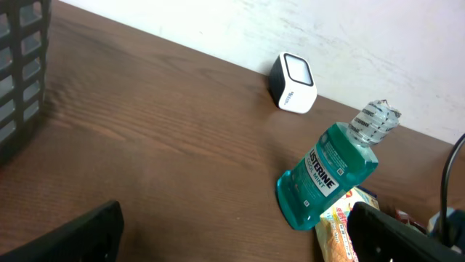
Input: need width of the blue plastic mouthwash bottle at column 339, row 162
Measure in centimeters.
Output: 6.1cm, roughly.
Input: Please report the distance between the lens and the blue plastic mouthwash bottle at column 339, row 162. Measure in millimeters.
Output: The camera is 242mm from the blue plastic mouthwash bottle at column 339, row 162.
